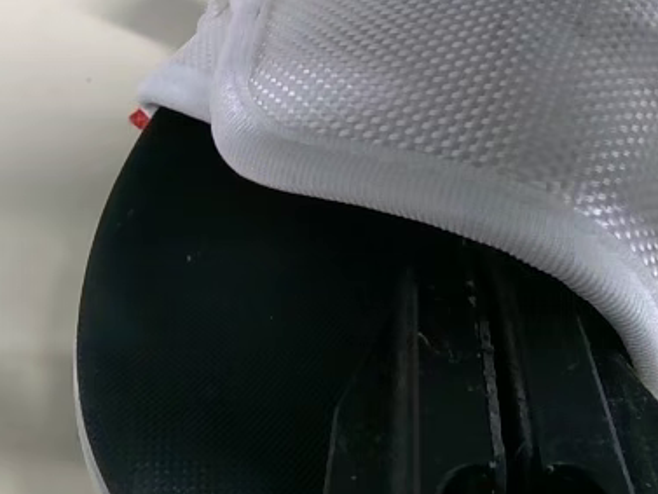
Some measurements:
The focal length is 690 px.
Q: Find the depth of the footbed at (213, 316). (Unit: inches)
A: 3.9 inches
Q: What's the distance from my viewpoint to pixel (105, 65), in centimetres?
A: 17.5 centimetres
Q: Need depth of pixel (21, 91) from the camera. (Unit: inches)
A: 6.8 inches
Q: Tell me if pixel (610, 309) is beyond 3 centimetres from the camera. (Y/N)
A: Y
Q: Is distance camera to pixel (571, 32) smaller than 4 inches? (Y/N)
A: Y
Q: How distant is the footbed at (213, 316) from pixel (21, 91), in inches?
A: 4.1 inches
